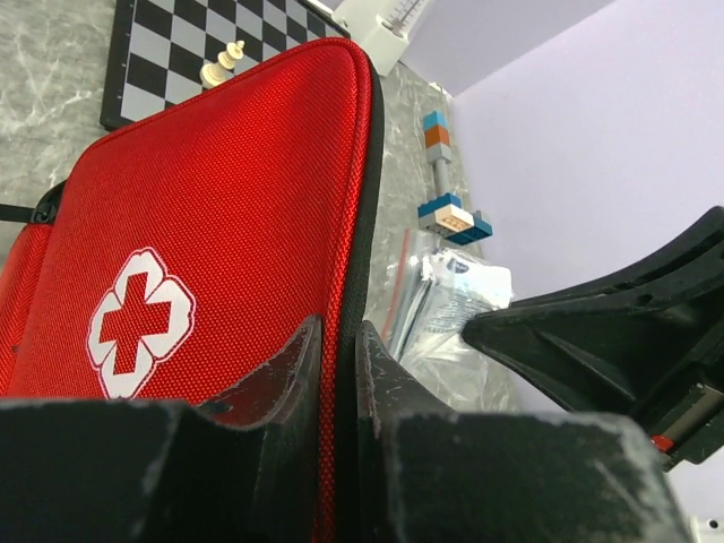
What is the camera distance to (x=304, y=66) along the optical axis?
0.20 m

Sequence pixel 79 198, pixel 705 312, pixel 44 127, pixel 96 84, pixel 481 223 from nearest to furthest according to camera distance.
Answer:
pixel 705 312, pixel 79 198, pixel 44 127, pixel 96 84, pixel 481 223

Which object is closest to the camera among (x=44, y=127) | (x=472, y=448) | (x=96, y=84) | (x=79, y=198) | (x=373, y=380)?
(x=472, y=448)

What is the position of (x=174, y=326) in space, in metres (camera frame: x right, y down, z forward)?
(-0.075, 0.021, 0.179)

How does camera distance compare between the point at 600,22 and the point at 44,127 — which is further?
the point at 600,22

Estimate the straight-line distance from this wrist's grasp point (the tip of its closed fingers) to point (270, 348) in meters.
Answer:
0.03

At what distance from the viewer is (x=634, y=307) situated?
0.17m

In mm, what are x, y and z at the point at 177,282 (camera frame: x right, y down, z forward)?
(-78, 3, 188)

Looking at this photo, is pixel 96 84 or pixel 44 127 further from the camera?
pixel 96 84

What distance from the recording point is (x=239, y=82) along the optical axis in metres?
0.22

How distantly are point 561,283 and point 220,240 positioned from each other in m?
0.74

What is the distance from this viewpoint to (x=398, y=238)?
67.4 centimetres

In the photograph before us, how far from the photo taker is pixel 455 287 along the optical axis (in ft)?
0.68

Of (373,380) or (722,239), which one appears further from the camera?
(722,239)

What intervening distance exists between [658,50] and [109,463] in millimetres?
915

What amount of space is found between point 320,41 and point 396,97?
0.62 meters

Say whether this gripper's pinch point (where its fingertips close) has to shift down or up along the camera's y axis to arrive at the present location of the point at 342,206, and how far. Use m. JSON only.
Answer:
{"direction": "up", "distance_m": 0.040}

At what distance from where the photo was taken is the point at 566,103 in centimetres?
79.7

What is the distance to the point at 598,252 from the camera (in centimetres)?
75.1

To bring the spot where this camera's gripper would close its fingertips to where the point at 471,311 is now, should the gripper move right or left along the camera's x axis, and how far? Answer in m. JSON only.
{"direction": "right", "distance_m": 0.060}

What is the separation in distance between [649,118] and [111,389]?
2.728 ft

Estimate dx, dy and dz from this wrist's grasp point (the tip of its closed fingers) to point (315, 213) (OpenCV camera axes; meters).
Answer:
(-0.010, -0.040, 0.009)

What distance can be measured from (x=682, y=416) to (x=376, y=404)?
156 millimetres

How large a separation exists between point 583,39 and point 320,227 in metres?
0.85

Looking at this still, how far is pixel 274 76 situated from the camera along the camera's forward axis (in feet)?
0.67

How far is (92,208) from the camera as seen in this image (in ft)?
0.80

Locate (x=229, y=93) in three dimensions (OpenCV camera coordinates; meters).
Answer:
(-0.065, -0.089, 0.217)
